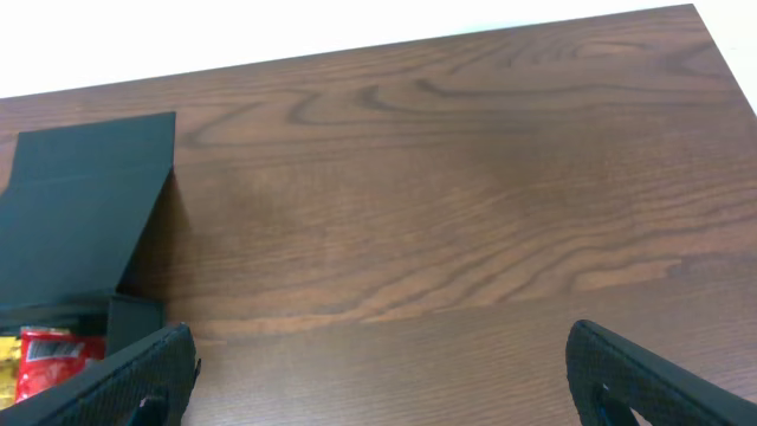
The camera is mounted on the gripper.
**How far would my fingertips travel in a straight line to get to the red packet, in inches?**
15.8

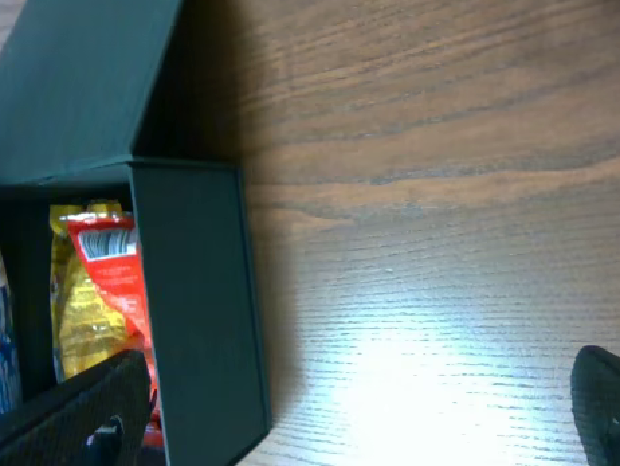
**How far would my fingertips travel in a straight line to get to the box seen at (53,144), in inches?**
9.5

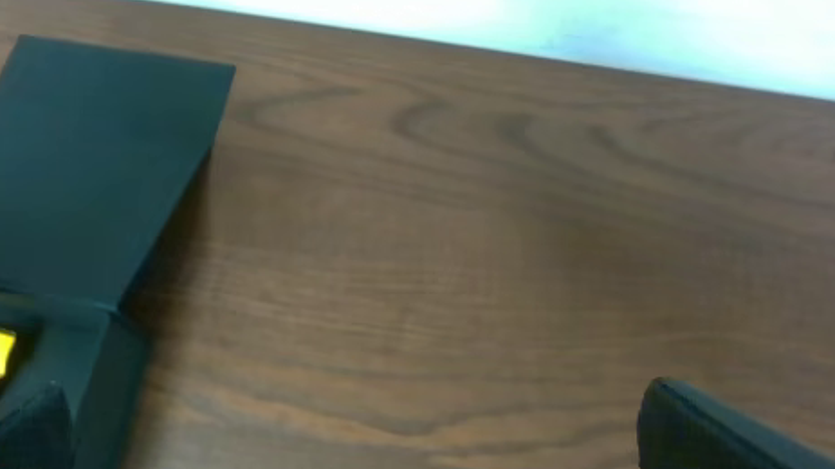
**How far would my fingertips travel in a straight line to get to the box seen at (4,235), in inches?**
14.4

